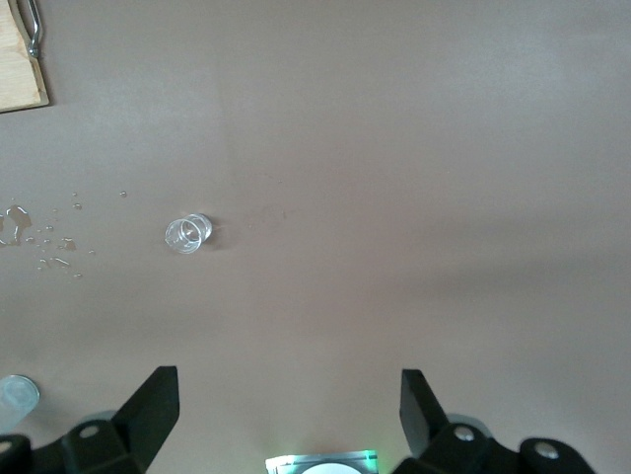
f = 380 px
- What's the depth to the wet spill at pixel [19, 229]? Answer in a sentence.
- The range from the camera to the wet spill at pixel [19, 229] is 0.582 meters.
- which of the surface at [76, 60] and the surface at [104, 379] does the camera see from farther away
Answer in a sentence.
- Comparing the surface at [76, 60] with the surface at [104, 379], the object at greater depth is the surface at [104, 379].
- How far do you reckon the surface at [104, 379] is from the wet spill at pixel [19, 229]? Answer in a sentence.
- Going straight from the surface at [104, 379] to the wet spill at pixel [19, 229] covers 0.278 meters.
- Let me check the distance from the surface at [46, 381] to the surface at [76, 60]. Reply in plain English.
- Straight-line distance, the surface at [46, 381] to the surface at [76, 60]: 0.521 meters.
